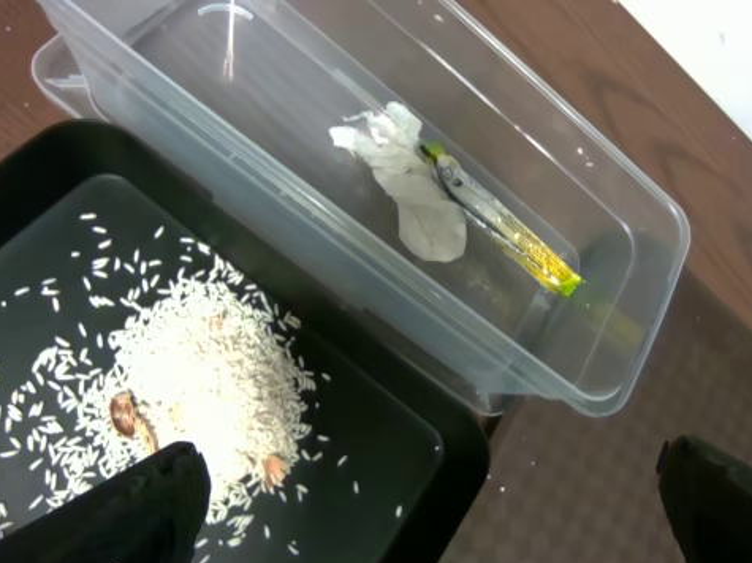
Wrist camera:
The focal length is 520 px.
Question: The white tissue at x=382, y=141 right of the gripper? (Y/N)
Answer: N.

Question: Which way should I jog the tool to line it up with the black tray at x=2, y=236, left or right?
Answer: left

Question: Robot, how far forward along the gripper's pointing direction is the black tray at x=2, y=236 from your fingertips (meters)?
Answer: 0.159

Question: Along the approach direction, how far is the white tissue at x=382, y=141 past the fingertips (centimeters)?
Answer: 23.6

